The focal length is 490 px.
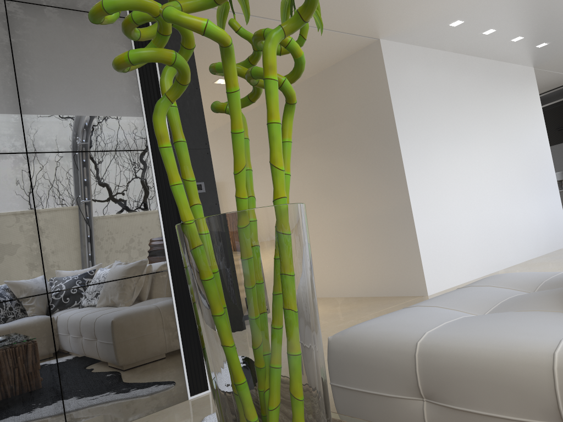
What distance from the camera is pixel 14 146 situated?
264cm

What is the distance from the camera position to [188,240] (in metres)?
0.69

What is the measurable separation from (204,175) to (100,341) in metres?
1.24

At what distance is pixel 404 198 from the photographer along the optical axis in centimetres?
541

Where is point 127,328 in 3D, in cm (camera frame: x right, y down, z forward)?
(-91, 69, 287)

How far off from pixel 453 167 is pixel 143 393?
4558 mm

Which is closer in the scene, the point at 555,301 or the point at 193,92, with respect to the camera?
the point at 555,301

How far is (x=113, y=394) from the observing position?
276 centimetres

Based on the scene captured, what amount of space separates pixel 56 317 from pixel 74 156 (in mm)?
910

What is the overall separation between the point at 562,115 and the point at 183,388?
957cm

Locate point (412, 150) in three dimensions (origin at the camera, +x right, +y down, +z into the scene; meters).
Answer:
(1.49, -0.69, 5.52)

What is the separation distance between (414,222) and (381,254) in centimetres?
62

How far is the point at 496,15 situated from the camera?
5.37 m

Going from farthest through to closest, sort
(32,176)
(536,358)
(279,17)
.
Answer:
(279,17), (32,176), (536,358)

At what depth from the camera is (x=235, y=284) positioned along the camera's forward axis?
0.66m

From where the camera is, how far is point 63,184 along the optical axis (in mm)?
2767

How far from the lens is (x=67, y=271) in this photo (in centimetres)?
271

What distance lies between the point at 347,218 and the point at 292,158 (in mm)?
1270

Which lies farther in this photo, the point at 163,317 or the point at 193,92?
the point at 193,92

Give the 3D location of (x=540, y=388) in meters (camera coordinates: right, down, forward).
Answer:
(0.72, 0.49, 1.35)

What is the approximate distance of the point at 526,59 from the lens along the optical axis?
23.9 feet

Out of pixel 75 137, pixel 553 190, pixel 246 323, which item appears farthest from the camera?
pixel 553 190

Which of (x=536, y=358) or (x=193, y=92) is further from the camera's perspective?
(x=193, y=92)
